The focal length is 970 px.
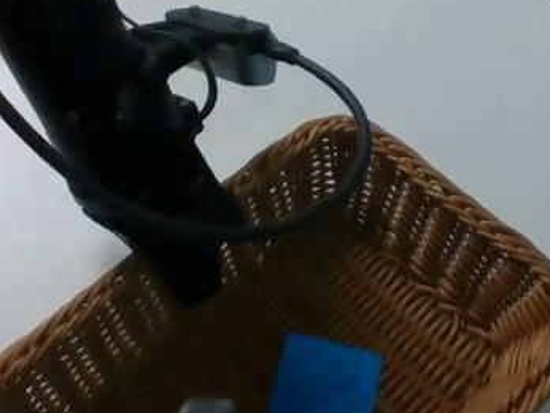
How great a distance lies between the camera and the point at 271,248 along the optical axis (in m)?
0.56

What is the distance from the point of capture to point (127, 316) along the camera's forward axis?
504 mm

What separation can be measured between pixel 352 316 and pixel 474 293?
7.0cm

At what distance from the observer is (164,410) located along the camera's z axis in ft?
1.68

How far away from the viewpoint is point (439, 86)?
0.66 meters

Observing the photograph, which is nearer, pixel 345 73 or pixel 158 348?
pixel 158 348

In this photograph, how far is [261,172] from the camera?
53.4 cm

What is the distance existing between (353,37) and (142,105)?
11.29 inches

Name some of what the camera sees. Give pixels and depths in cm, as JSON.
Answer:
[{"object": "blue cube", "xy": [325, 405], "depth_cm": 46.1}, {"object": "basket", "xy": [485, 248], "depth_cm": 52.4}]

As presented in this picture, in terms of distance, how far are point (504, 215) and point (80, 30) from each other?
12.28 inches

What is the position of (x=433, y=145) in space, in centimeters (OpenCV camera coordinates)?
(10.3, -4.0, 63.1)

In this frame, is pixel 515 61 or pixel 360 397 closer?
pixel 360 397

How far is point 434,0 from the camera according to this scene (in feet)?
2.31

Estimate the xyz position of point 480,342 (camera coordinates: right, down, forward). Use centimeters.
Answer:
(11.5, 7.6, 54.0)

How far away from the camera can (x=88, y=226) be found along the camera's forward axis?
58.5cm

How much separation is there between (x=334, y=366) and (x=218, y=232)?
0.09m

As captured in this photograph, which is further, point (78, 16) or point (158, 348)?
point (158, 348)

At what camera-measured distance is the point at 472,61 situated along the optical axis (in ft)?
2.21
